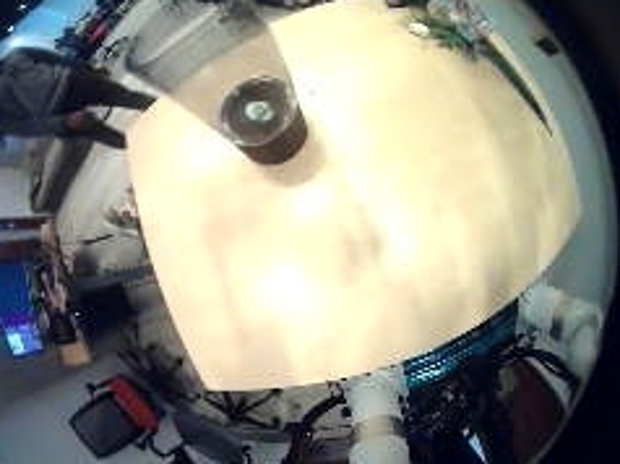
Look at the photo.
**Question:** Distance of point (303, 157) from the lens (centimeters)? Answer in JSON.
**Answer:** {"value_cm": 31.5}

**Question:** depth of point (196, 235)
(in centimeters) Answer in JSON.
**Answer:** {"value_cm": 34.2}

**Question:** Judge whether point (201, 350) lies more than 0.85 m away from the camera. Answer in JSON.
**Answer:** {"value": false}

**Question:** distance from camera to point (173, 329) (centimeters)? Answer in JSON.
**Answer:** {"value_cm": 124.8}

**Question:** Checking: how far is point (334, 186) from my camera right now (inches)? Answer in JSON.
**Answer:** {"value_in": 12.3}

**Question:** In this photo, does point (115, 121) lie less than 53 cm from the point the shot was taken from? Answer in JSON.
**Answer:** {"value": false}

